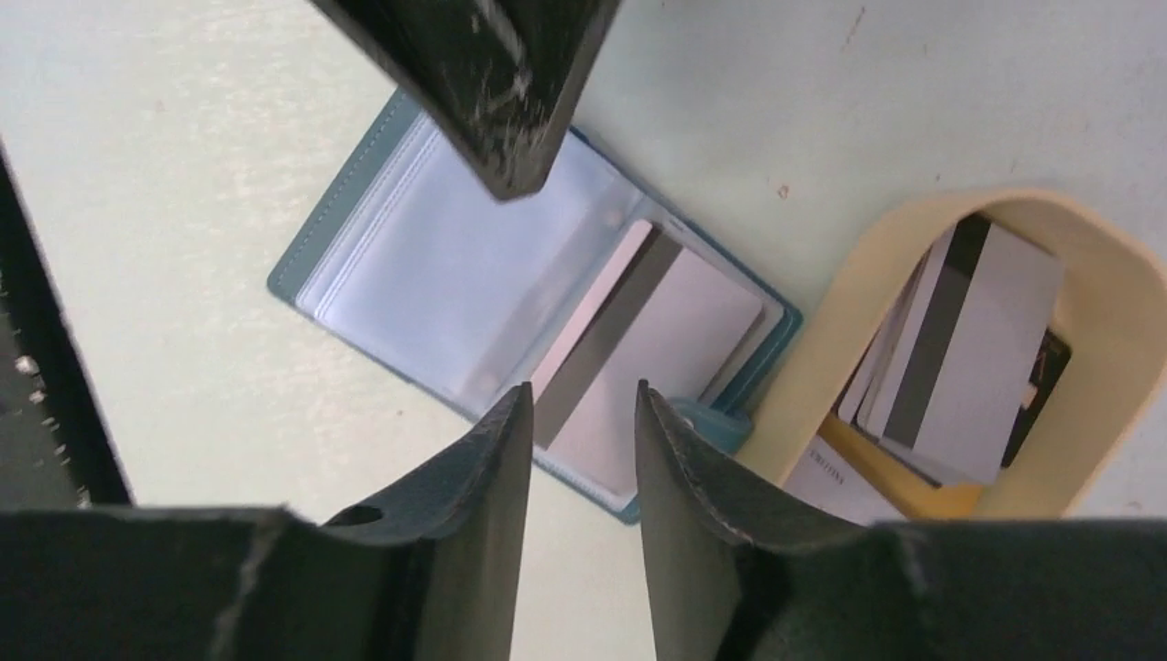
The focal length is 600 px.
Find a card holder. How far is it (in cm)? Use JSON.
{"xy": [439, 274], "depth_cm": 19.4}
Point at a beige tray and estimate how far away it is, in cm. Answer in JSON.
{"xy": [1112, 299], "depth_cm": 20.0}
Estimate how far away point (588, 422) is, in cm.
20.9
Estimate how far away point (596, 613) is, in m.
0.240
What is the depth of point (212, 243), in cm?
19.5
